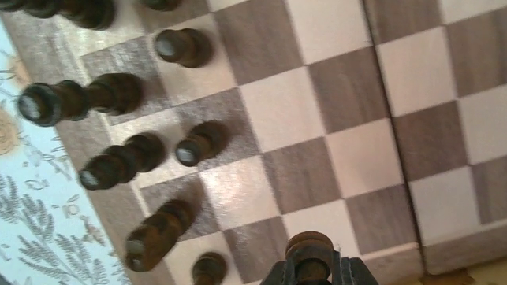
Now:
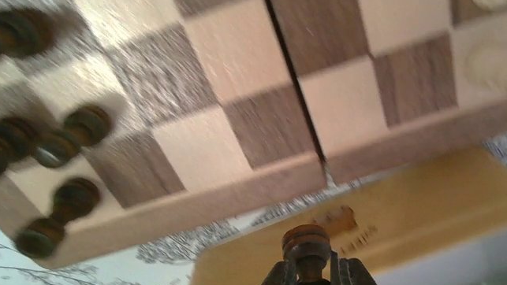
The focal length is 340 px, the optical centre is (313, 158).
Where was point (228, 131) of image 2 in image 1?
[345, 220]
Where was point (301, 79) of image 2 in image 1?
[411, 182]
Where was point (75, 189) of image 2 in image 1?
[210, 261]
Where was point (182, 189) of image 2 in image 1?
hidden
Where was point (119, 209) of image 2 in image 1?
[240, 283]
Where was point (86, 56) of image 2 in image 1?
[247, 157]
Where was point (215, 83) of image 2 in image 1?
[342, 183]
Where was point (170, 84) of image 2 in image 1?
[306, 182]
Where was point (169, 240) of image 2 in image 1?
out of view
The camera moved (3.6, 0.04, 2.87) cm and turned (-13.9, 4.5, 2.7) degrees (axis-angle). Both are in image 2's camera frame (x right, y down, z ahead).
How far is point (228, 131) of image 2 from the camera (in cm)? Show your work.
Same point in image 1: (345, 220)
Lens distortion: small
Corrected for the turn = (345, 220) rotated by (13.9, -4.5, -2.7) degrees = (319, 136)
Parallax in x = 319 - 228 = 91 px
Pixels from centre = 319 - 313 = 6 px
Depth = (focal length × move right - pixels from centre × move ahead) / parallax = (340 × 3.6 - 6 × 2.87) / 91 = (1224 - 17.22) / 91 = 1206.78 / 91 = 13.3 cm
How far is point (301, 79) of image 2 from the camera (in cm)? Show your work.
Same point in image 1: (411, 182)
Lens distortion: small
Corrected for the turn = (411, 182) rotated by (13.9, -4.5, -2.7) degrees = (383, 95)
Parallax in x = 383 - 301 = 82 px
Pixels from centre = 383 - 313 = 70 px
Depth = (focal length × move right - pixels from centre × move ahead) / parallax = (340 × 3.6 - 70 × 2.87) / 82 = (1224 - 200.9) / 82 = 1023.1 / 82 = 12.5 cm
